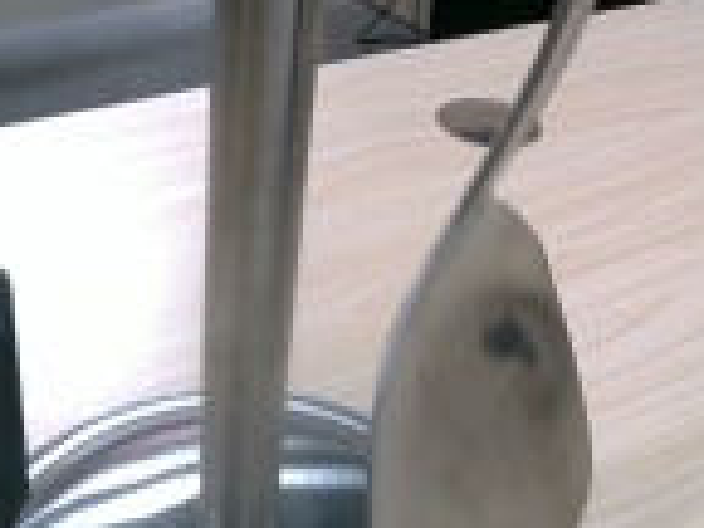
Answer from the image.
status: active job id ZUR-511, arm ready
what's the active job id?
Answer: the active job id is ZUR-511.
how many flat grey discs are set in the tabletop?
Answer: there's just one.
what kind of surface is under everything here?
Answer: a pale wood-grain tabletop
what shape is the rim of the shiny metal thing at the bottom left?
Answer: its rim is round and curved.
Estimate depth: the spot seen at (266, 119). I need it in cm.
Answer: 18.3 centimetres
